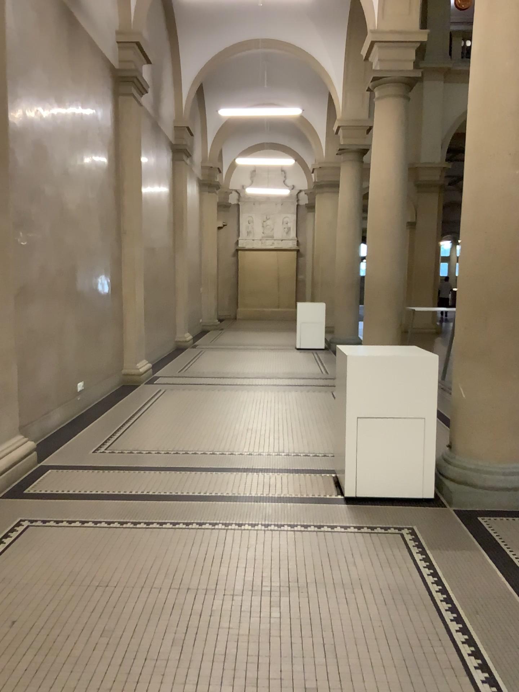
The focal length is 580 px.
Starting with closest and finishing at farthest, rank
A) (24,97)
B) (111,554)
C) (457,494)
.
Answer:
(111,554), (457,494), (24,97)

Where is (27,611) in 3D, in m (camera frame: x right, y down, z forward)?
(-1.04, 1.19, 2.58)

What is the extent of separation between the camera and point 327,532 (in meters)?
3.39

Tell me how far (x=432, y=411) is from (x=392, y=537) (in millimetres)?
935

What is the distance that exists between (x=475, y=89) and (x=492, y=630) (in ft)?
10.3

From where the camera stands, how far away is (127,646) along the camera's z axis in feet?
7.69

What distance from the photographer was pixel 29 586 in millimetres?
2781

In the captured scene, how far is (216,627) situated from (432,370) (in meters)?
2.17

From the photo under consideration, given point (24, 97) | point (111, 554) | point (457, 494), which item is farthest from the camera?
point (24, 97)

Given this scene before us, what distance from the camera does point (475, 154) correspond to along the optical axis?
12.3 feet

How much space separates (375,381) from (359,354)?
0.68 feet

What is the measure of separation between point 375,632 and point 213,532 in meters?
1.21

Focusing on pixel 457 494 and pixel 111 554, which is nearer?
pixel 111 554

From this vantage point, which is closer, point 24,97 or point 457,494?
point 457,494

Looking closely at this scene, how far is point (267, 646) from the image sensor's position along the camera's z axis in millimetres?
2348

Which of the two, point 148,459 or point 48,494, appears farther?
point 148,459

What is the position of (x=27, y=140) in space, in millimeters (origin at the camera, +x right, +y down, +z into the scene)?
(-1843, -1605, 4562)

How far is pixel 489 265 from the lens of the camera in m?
3.78

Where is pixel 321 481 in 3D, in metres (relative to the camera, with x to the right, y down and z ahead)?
(0.45, 1.01, 4.26)

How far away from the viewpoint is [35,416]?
15.5ft

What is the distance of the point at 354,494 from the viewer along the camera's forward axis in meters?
3.93

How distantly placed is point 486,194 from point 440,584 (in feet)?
7.87

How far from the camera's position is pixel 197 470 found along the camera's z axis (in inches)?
176
